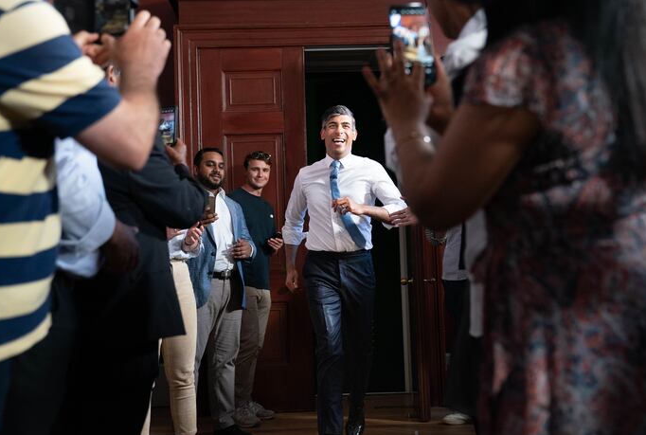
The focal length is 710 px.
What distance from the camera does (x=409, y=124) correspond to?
1.16 meters

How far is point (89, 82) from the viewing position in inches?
41.8

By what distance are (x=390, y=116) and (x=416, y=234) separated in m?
2.88

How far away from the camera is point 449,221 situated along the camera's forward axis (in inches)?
42.0

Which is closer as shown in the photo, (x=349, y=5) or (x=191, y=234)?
(x=191, y=234)

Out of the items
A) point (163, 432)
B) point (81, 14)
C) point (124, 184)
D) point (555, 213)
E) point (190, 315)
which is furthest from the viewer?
point (163, 432)

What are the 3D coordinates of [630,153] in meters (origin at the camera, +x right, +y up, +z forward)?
(0.44, 0.09, 1.01)

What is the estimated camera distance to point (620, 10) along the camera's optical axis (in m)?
1.02

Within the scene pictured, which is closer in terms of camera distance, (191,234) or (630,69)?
(630,69)

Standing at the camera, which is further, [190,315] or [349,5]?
[349,5]

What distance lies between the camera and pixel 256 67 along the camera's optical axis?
4.42 m

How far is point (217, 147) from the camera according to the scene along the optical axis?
4.38 metres

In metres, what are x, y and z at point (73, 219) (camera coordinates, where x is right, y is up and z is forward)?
(-0.50, 0.00, 1.42)

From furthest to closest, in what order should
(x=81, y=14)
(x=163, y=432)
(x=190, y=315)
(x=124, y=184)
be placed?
(x=163, y=432) > (x=190, y=315) > (x=124, y=184) > (x=81, y=14)

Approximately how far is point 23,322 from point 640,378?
910mm

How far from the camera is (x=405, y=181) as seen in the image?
1113mm

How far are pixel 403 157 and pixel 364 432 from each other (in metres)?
3.00

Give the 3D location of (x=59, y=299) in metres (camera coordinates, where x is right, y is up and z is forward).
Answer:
(-0.54, -0.17, 1.45)

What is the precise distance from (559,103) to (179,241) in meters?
2.58

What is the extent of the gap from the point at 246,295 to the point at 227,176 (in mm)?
768

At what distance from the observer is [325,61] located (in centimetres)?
482

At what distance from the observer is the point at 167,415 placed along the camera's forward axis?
172 inches

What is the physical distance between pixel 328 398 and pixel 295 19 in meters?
2.32
